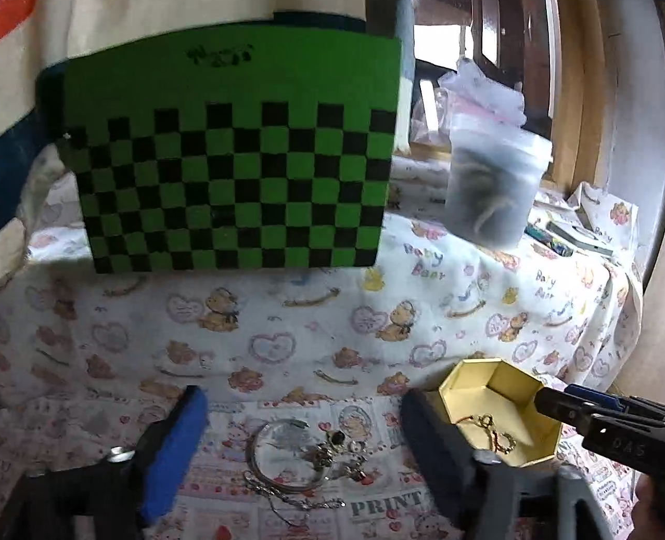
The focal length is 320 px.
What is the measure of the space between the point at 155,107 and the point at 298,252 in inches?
4.34

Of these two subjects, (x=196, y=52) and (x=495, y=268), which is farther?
(x=495, y=268)

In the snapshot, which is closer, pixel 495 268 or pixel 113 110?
pixel 113 110

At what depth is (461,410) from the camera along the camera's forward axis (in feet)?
0.855

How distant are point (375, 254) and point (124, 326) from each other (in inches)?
7.32

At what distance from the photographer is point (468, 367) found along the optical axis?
10.72 inches

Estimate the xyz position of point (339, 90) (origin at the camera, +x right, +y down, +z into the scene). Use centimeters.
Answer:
(0.5, -8.7, 13.7)

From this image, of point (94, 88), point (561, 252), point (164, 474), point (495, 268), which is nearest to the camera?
point (164, 474)

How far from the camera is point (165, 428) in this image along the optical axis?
7.9 centimetres

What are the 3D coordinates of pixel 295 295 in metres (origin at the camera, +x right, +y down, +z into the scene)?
(-0.025, 0.018, 0.215)

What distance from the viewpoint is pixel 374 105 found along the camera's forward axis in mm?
143

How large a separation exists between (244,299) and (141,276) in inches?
2.88

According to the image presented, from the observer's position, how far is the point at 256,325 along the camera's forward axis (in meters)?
0.220

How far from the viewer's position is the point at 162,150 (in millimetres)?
134

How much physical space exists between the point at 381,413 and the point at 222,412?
0.137 meters

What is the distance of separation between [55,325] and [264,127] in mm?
225

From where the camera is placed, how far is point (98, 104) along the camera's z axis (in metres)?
0.112

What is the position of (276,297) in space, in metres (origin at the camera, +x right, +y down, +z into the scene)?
(-0.038, 0.018, 0.212)

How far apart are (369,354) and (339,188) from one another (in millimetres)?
142

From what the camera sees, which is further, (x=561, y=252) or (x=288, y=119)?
(x=561, y=252)

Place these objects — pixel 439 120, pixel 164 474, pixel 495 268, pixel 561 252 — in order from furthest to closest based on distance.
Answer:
pixel 439 120 → pixel 561 252 → pixel 495 268 → pixel 164 474

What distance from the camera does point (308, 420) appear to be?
0.796ft

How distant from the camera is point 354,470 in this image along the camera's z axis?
0.204 meters
